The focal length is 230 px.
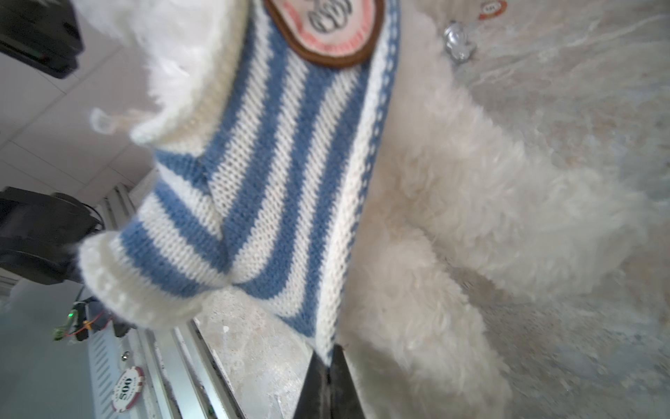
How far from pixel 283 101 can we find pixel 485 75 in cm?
34.4

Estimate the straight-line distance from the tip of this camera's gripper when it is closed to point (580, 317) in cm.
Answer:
18.7

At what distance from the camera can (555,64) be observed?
0.862 ft

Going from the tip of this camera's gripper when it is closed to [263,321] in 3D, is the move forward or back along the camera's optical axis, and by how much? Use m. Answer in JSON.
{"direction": "forward", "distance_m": 0.153}

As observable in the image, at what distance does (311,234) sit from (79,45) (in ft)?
0.574

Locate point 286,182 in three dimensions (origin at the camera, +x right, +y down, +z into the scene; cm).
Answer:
(-1.1, -1.2, 7.0)

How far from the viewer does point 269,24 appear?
61mm

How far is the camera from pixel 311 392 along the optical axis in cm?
6.9

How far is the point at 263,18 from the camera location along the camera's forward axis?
6.0 centimetres

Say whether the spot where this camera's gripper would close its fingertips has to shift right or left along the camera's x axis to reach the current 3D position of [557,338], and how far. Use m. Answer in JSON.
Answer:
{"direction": "right", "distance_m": 0.159}

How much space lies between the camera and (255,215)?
0.073m

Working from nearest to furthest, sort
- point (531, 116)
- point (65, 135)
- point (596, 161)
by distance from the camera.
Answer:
point (596, 161) < point (531, 116) < point (65, 135)

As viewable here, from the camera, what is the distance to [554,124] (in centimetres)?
22.9

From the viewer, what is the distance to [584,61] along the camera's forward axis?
9.85 inches

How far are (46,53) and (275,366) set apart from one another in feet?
0.827

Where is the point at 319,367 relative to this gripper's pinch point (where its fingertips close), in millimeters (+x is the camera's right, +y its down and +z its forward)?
(0, -6, -15)

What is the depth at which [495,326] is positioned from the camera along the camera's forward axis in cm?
17.2

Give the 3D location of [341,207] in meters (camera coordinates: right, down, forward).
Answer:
(0.005, -0.005, 0.068)

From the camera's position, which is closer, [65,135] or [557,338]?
[557,338]

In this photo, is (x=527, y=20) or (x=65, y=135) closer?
(x=527, y=20)

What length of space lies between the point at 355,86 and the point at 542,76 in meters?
0.330

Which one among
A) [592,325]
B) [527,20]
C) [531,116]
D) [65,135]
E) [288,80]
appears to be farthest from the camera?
[65,135]

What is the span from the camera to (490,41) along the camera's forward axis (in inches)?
12.59

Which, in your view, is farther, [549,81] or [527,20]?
[527,20]

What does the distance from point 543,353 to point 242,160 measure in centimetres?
21.6

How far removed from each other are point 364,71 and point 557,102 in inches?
11.71

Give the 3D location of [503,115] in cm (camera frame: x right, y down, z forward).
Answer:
(19.7, -11.2, 25.6)
